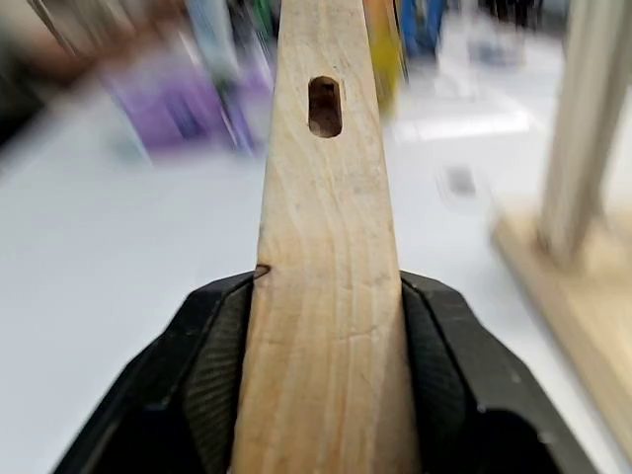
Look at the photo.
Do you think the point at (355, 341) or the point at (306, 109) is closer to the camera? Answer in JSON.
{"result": "point at (355, 341)"}

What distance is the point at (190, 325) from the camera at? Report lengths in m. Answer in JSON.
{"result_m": 0.064}

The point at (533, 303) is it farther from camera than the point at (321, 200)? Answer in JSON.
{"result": true}

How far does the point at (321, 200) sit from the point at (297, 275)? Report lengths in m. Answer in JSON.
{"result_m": 0.025}

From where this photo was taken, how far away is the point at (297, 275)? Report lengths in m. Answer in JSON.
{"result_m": 0.082}

